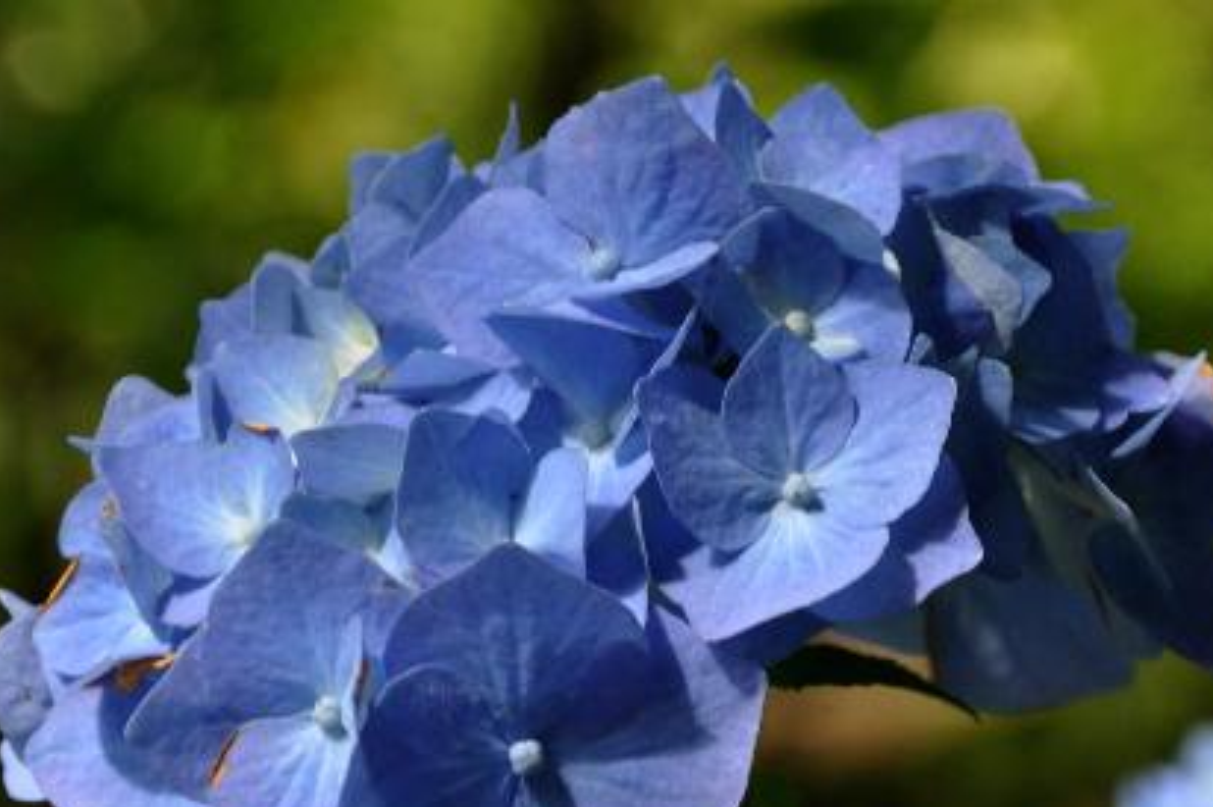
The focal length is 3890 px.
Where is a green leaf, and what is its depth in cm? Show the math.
Location: (855, 672)
Opposite edges: (772, 667), (975, 711)
Size in the image = sqrt((975 - 772)**2 + (711 - 667)**2) = 208 px
Physical size ~ 2.7 cm
Distance from the camera = focal length * physical size / size in the image = 3890 * 2.7 / 208 = 50.5 cm
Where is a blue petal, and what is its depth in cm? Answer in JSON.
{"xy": [666, 758], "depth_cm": 46.3}
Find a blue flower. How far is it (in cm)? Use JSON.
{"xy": [546, 773], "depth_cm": 46.6}
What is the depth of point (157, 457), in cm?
49.2
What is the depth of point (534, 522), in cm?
46.1
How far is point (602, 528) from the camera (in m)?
0.47
